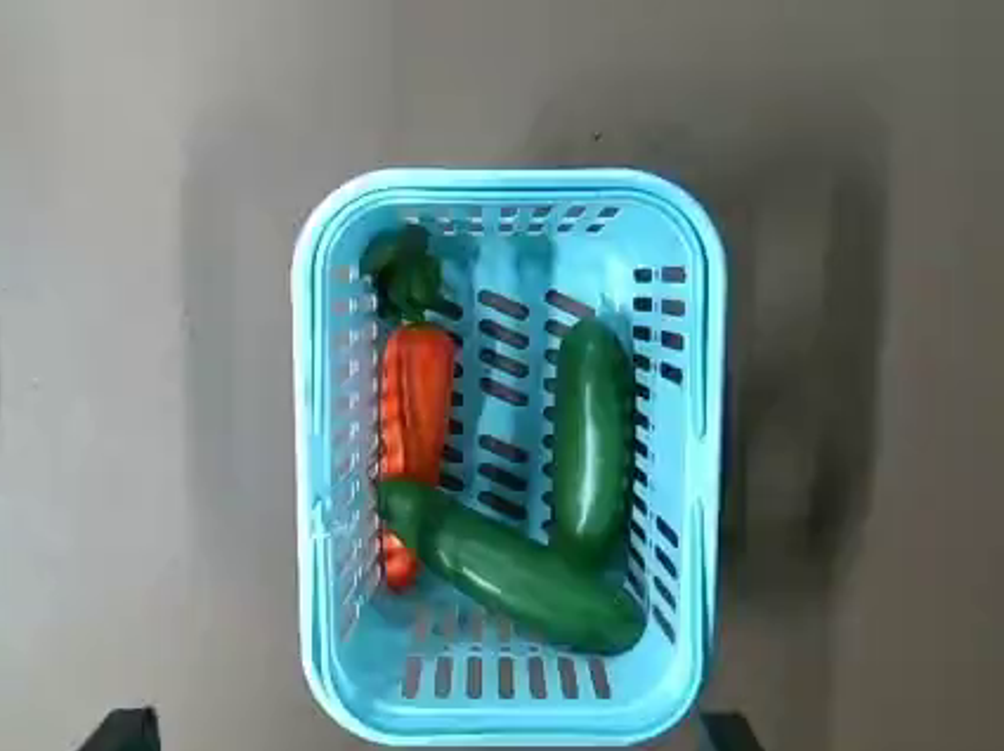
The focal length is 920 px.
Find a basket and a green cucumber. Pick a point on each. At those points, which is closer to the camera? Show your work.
Basket: pixel (542, 249), depth ≈ 56.3 cm
Green cucumber: pixel (516, 575), depth ≈ 50.7 cm
Compare the depths: 50.7 < 56.3
Closer to the camera: green cucumber
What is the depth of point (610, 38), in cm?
54.8
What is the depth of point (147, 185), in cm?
56.0
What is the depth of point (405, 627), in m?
0.54
